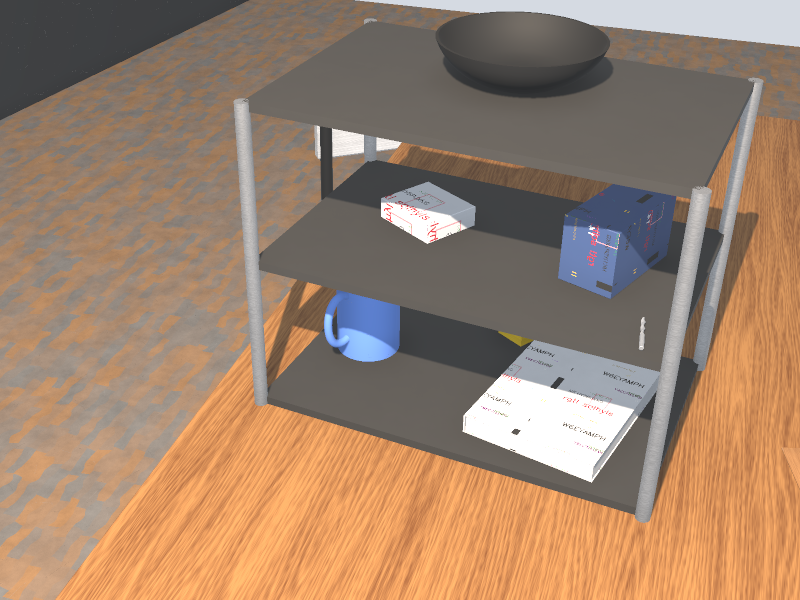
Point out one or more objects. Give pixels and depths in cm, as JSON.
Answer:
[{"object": "box", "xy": [428, 212], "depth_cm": 123.6}, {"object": "book", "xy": [562, 407], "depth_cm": 123.4}]

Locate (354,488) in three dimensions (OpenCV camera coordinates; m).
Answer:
(-0.049, 0.205, 1.163)

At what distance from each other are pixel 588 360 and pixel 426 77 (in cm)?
40.7

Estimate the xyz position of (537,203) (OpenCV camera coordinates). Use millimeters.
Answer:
(169, -119, 1318)

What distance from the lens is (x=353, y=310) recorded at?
131.3cm

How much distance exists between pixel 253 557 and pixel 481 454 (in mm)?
282

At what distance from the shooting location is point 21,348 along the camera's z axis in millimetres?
2869

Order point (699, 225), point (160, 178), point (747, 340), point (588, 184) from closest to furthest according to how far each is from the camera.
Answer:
point (699, 225) → point (747, 340) → point (588, 184) → point (160, 178)

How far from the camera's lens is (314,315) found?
1.457m

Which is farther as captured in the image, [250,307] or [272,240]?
[272,240]

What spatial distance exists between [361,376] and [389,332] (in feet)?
0.217

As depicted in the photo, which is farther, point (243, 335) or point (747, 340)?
point (243, 335)

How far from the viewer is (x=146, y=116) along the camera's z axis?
4.253 m

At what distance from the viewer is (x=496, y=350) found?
137.4cm

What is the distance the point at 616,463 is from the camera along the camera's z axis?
1.189m

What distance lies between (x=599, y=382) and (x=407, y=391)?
230mm

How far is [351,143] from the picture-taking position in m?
2.420

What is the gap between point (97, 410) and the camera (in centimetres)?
264.7
